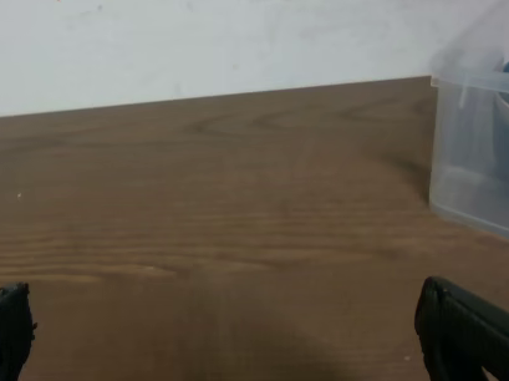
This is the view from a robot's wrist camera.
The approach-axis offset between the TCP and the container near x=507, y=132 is 18.8 centimeters.
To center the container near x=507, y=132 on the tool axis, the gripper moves 20.3 centimeters to the right and 3.5 centimeters down.
